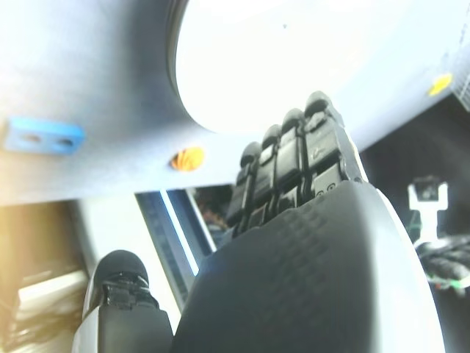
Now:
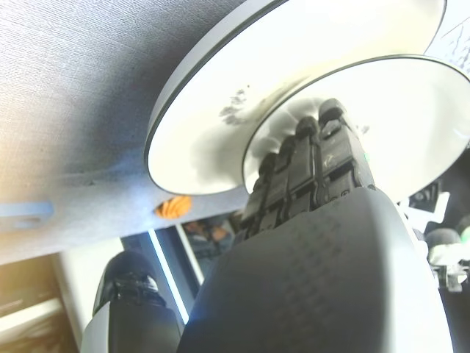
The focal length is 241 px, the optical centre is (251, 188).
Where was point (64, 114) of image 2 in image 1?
[97, 22]
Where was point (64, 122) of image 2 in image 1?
[97, 32]
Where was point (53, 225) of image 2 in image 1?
[83, 160]
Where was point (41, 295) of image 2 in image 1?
[68, 267]
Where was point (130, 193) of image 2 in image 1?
[149, 133]
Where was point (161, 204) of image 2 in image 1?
[176, 154]
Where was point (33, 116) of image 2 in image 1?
[73, 21]
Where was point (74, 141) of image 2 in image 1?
[104, 56]
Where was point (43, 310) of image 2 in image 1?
[71, 281]
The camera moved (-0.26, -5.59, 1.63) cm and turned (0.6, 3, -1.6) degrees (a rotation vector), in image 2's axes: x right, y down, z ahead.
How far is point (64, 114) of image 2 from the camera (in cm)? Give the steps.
Match in image 1: (97, 22)
Lens distortion: small
Without the rotation = (97, 22) rotated by (-0.6, -3, 1.6) degrees = (85, 15)
Disparity in y = 15 - 114 = -99 px
Pixels from centre = 15 - 188 = -173 px
Depth = (focal length × move down - pixels from centre × move ahead) / disparity = (241 × (-5.59) - (-173) × 1.63) / (-99) = (-1347.19 - (-281.99)) / (-99) = -1065.2 / (-99) = 10.8 cm
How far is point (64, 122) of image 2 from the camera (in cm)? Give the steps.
Match in image 1: (97, 32)
Lens distortion: small
Without the rotation = (97, 32) rotated by (-0.6, -3, 1.6) degrees = (84, 26)
Disparity in y = 26 - 122 = -96 px
Pixels from centre = 26 - 188 = -162 px
Depth = (focal length × move down - pixels from centre × move ahead) / disparity = (241 × (-5.59) - (-162) × 1.63) / (-96) = (-1347.19 - (-264.06)) / (-96) = -1083.13 / (-96) = 11.3 cm
